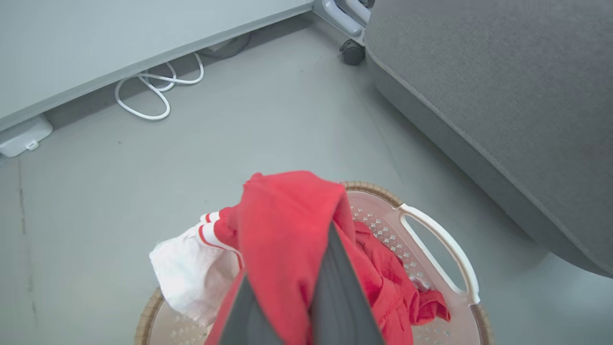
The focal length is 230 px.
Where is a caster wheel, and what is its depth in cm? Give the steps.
Pixel: (352, 51)
Edges: (352, 40), (352, 65)
Apparent span = 65 - 40 = 25 px
Physical span: about 6.0 cm
Depth = focal length * physical span / apparent span = 230 * 6.0 / 25 = 55.2 cm
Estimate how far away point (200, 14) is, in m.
0.45
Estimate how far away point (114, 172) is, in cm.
41.5
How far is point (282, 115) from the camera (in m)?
0.51
